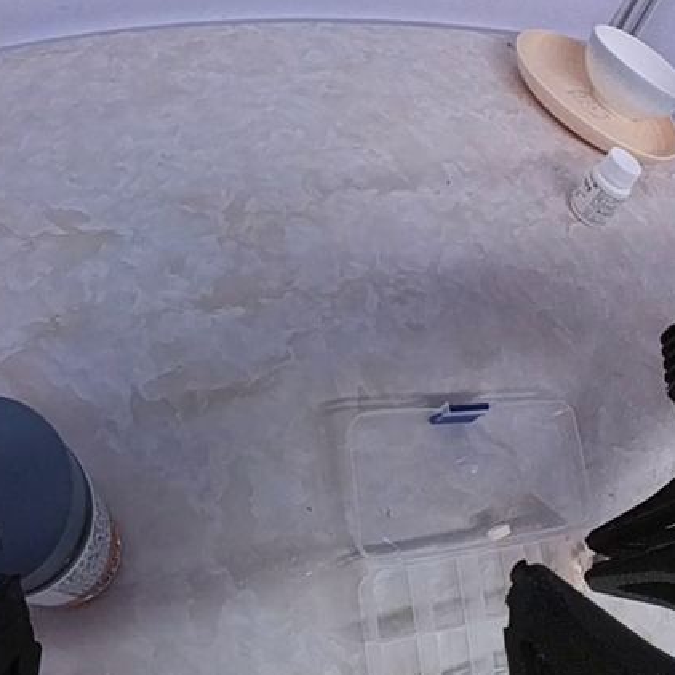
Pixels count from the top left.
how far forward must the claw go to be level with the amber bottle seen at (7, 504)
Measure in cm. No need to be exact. Roughly 3 cm
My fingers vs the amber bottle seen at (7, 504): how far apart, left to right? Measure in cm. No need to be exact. Left: 6 cm
